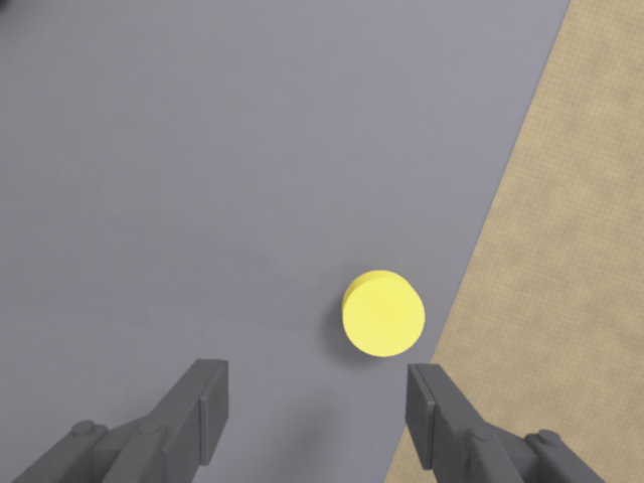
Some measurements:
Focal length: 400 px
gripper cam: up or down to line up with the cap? Up.
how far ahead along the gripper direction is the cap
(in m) 0.039 m.
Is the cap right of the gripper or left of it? Right.
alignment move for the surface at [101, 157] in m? 0.101 m left, then 0.083 m up.
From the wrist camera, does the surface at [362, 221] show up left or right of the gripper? Right.
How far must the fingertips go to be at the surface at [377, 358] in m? 0.064 m.
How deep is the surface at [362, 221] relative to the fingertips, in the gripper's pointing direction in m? 0.055 m.
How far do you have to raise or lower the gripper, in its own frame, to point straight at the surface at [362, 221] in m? 0.053 m up.
